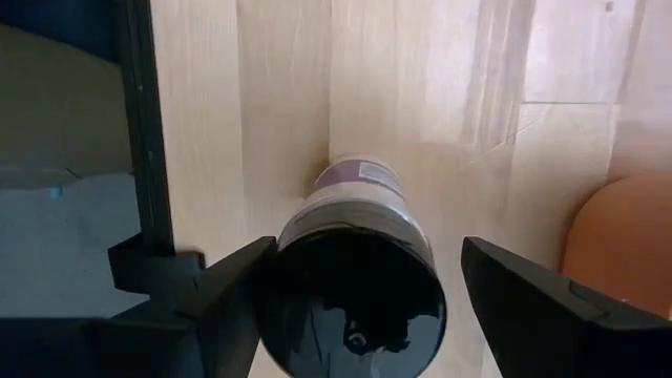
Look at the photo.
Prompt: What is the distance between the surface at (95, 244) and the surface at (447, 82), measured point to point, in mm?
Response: approx 1158mm

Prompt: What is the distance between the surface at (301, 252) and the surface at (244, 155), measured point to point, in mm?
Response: approx 118mm

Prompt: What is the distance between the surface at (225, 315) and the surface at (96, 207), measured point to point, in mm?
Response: approx 1127mm

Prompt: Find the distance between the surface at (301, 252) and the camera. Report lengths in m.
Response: I'd say 0.078m.

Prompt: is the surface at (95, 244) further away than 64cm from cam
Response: yes

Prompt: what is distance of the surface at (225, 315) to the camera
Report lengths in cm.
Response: I'd say 6.8cm.

